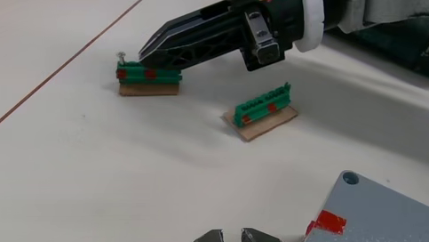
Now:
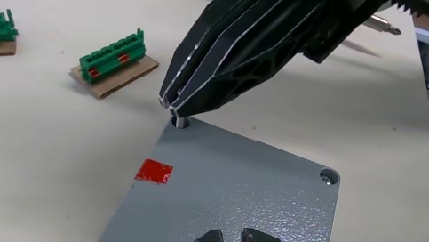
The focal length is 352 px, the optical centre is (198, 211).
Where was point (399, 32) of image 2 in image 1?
out of view
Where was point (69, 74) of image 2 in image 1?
[221, 117]
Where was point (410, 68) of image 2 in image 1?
out of view
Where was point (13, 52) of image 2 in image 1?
[176, 93]
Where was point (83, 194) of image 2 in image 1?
[231, 225]
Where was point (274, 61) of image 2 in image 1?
moved
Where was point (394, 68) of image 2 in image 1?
out of view
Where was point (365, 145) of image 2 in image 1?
out of view
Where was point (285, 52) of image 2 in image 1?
moved
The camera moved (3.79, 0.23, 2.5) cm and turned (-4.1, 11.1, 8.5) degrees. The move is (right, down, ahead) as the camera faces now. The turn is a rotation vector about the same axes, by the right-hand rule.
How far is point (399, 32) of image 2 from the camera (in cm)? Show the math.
In image 1: out of view, so can't triangulate
Depth by eye: about 30.1 cm
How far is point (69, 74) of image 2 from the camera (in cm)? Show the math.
In image 1: (221, 117)
Lens distortion: small
With the camera's turn undone = (221, 117) rotated by (4.1, -11.1, -8.5) degrees = (136, 91)
Parallax in x = 136 - 69 = 67 px
Pixels from centre = 136 - 198 = -62 px
Depth = (focal length * move right - pixels from centre * move ahead) / parallax = (352 * 3.79 - (-62) * 2.5) / 67 = (1334.08 - (-155)) / 67 = 1489.08 / 67 = 22.2 cm
